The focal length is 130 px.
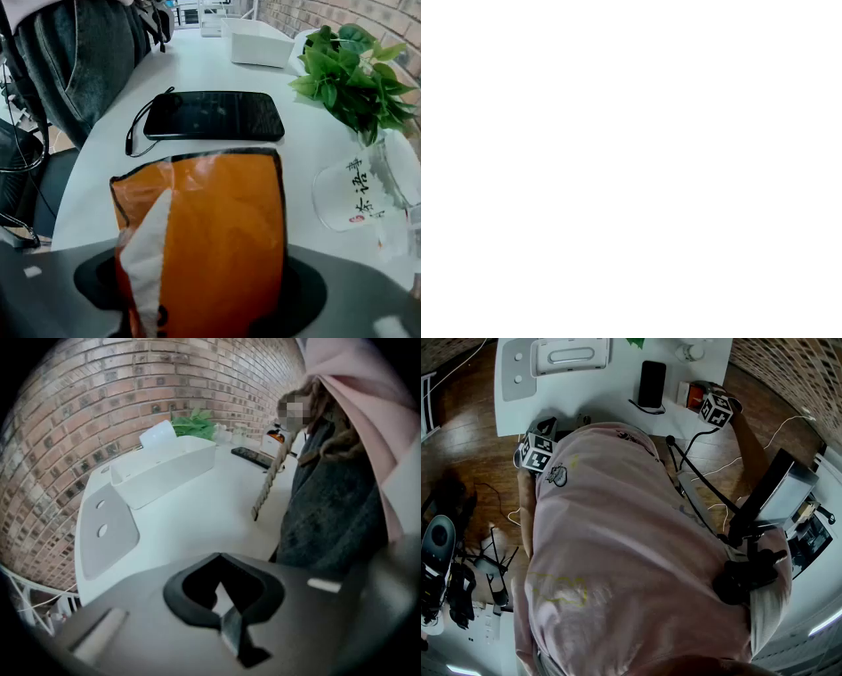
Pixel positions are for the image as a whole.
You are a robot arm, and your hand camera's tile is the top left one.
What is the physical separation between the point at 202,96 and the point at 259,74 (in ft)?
0.459

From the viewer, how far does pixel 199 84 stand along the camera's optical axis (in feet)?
0.663

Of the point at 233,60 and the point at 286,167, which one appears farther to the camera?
the point at 233,60

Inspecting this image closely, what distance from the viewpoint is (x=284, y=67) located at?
0.771ft

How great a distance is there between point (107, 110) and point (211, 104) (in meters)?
0.172

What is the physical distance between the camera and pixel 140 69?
9.36 inches

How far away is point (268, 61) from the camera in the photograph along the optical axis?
228 millimetres

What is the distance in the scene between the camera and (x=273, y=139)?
147mm

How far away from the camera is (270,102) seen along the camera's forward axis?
6.63 inches

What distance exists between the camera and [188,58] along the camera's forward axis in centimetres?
25.3

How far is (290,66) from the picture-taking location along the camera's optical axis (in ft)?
0.810

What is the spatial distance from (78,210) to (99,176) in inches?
1.83

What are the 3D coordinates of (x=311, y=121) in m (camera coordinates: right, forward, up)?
(0.149, 0.168, 0.069)

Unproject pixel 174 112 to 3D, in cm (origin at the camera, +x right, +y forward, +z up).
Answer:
(-4.5, 15.9, 7.3)

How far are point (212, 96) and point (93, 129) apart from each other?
7.37 inches

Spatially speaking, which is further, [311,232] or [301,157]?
[301,157]

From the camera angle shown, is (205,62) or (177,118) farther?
(205,62)
